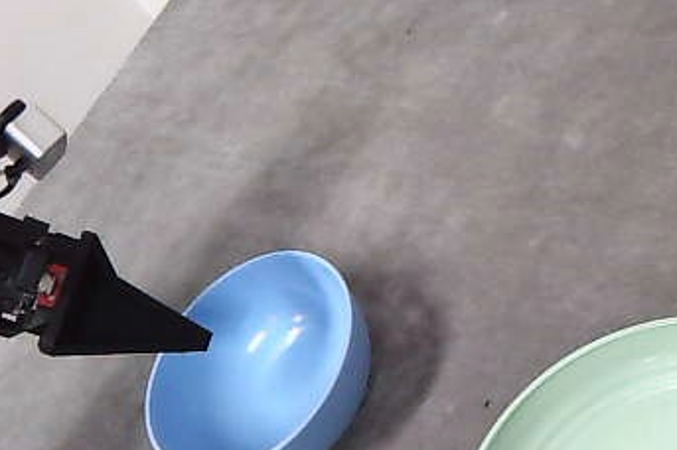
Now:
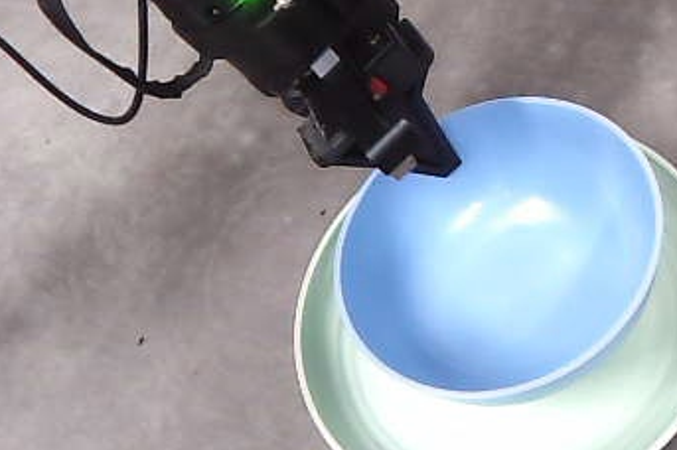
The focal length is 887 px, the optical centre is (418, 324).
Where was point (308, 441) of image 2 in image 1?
out of view
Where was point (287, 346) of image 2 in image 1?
out of view
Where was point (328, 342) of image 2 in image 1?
out of view
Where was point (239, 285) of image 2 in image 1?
out of view
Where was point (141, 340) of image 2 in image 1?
out of view
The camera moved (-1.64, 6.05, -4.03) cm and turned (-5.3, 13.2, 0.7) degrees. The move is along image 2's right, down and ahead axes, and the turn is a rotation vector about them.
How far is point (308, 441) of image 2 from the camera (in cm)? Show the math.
Match in image 1: out of view, so can't triangulate
Depth by eye: about 43.1 cm
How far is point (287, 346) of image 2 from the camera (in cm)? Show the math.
Match in image 1: out of view, so can't triangulate
Depth by eye: about 45.7 cm
